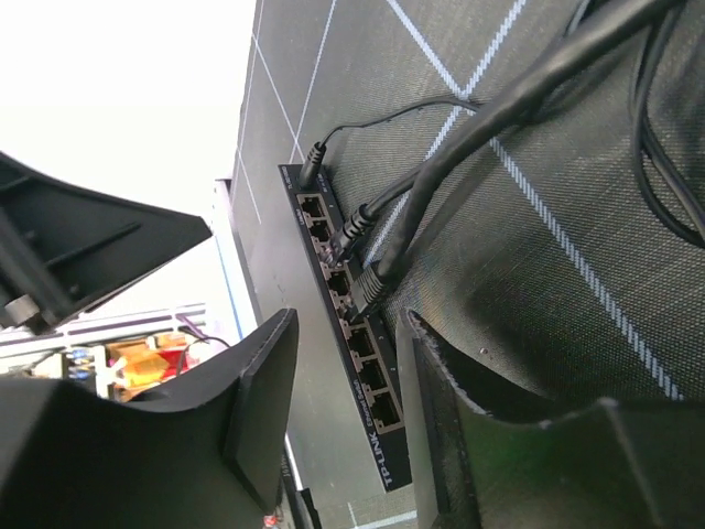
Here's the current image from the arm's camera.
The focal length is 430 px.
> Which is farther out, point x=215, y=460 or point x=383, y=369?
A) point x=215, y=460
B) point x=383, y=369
B
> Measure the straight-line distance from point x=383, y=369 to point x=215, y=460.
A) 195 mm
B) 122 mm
B
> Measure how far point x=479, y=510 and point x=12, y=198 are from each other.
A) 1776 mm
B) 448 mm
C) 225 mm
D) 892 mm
C
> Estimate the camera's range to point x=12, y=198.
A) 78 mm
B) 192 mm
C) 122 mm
B
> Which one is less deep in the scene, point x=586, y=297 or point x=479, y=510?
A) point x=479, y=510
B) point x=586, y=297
A
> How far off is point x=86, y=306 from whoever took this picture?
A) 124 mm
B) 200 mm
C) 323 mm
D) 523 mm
B
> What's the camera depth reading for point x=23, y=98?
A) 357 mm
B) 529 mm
A
